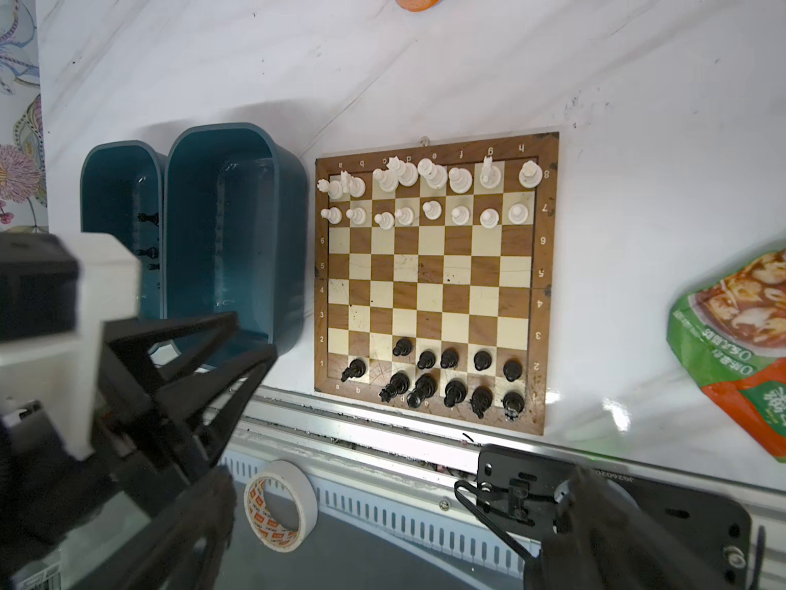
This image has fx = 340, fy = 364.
[request] To center the gripper on the tape roll at <281, 503>, go left or right?
[reply] Left.
[request] vertical offset of the tape roll at <281, 503> from the tool axis in the gripper frame (cm)?
[reply] 33.3 cm down.
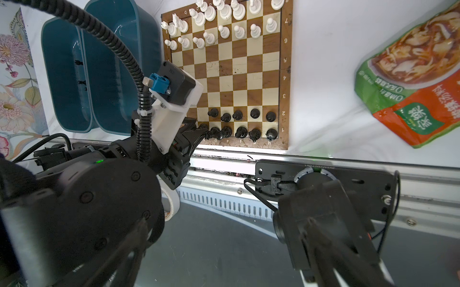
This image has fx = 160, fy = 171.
[request] To center the gripper on the food pouch at <413, 81>, go left or right?
[reply] Right.
[request] vertical offset of the food pouch at <413, 81> from the tool axis in the gripper frame (cm)?
[reply] 5.5 cm up.
